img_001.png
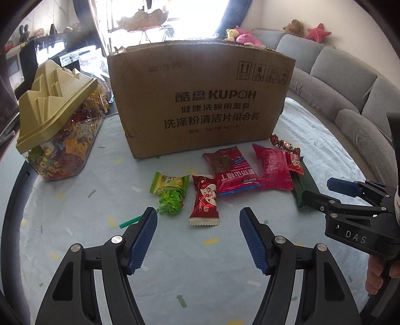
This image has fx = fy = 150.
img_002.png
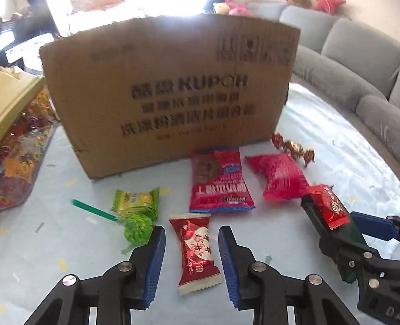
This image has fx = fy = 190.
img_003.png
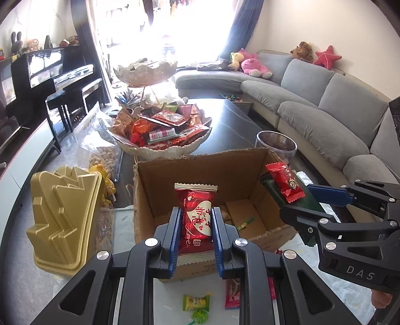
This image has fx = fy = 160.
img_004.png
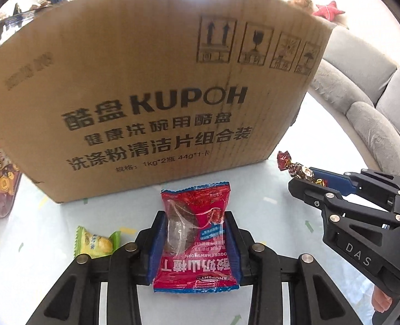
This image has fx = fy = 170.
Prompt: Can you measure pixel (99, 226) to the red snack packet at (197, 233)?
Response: 88 mm

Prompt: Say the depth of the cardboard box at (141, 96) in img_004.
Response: 74 mm

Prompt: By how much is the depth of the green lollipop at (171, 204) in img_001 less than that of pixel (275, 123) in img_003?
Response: 1101 mm

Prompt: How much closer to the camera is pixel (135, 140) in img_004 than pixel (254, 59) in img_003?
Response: 1779 mm

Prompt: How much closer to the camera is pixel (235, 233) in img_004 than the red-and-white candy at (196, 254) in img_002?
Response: 36 mm

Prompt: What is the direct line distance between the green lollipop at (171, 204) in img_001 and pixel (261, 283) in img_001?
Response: 125 mm

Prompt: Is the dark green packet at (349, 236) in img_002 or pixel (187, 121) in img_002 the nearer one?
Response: the dark green packet at (349, 236) in img_002

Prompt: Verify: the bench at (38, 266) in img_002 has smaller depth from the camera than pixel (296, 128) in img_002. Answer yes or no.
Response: yes

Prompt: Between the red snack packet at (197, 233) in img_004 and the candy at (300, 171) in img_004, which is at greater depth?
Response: the candy

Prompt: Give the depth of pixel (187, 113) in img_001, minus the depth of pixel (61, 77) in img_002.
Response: 71 mm

